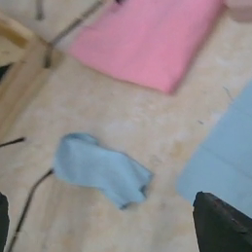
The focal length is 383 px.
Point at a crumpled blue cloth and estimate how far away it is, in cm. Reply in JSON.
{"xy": [98, 165], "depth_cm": 43.9}
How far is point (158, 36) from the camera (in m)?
0.438
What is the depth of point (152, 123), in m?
0.429
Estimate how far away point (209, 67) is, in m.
0.411
